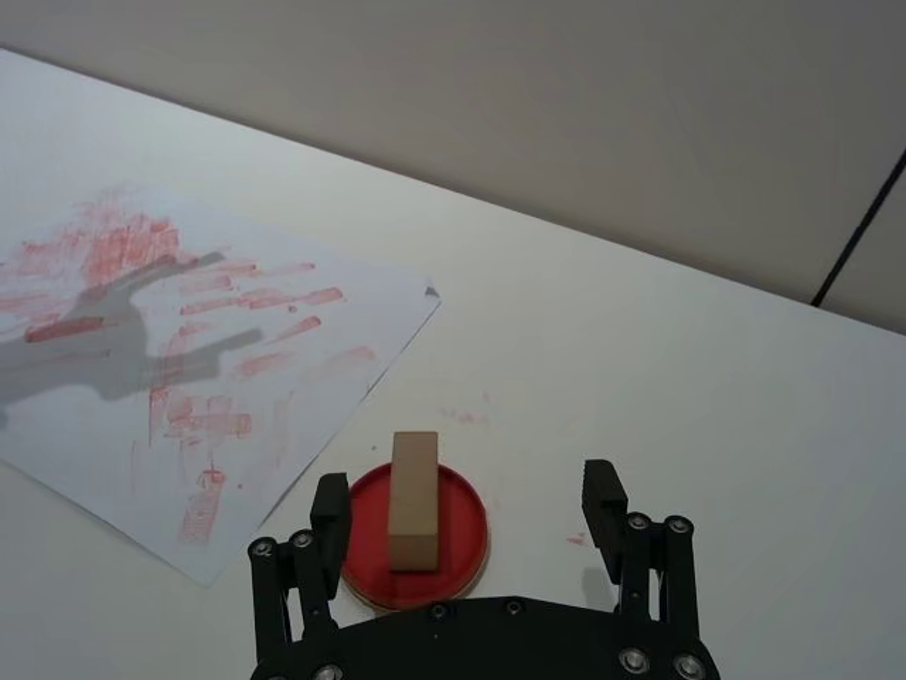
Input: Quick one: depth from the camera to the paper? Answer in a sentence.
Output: The distance from the camera to the paper is 323 millimeters.
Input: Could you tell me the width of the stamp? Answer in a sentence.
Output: The stamp is roughly 18 millimeters across.
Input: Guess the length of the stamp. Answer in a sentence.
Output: The span of the stamp along its longest direction is 55 millimeters.
